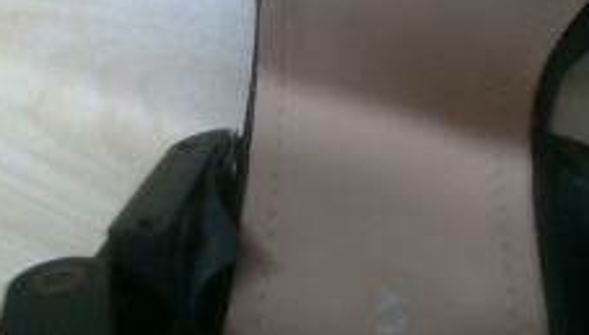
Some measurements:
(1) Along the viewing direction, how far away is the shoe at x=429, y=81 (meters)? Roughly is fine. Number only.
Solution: 0.08
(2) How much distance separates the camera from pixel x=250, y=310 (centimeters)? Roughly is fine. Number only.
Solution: 8
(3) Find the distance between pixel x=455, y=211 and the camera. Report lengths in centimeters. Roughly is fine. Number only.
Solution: 8
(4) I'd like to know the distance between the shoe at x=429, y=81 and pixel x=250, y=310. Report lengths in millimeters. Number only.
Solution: 42
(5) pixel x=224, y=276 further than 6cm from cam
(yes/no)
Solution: yes
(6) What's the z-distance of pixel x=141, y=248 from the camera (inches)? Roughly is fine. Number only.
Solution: 3
